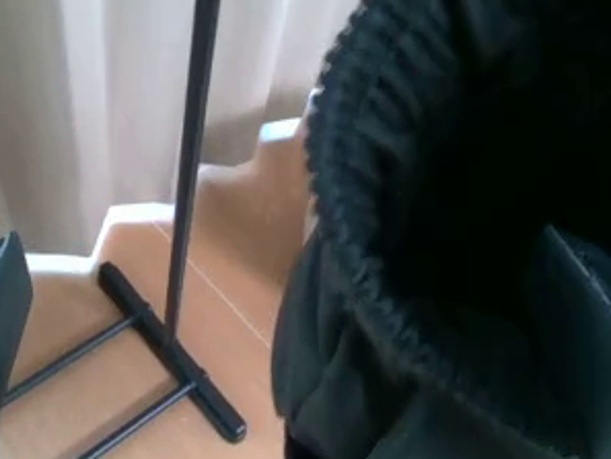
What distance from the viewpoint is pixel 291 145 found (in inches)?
58.55

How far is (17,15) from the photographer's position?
2.474 ft

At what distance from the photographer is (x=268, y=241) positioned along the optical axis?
1317 mm

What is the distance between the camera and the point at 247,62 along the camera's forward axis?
1144 millimetres

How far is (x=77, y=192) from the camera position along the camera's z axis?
1.013 m

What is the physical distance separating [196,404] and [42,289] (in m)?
0.349

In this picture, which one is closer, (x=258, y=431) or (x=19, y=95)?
(x=19, y=95)

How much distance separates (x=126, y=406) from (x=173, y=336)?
0.138 metres

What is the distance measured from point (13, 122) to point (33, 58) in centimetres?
12.3

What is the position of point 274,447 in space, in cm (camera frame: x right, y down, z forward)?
(-5.1, 35.6, 107.0)

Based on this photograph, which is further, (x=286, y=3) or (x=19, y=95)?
(x=286, y=3)

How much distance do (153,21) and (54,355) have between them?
0.559 m

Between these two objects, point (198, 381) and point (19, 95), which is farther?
point (198, 381)

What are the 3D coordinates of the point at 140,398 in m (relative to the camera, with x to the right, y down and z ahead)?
(-0.271, 0.278, 1.066)

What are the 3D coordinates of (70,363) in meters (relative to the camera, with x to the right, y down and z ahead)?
(-0.392, 0.223, 1.072)

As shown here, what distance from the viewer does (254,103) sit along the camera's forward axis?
4.036 ft

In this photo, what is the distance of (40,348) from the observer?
1081 mm

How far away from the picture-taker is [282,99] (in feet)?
4.398

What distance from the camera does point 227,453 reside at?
1.048 meters

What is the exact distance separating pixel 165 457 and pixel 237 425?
126 mm

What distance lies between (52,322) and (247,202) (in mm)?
458
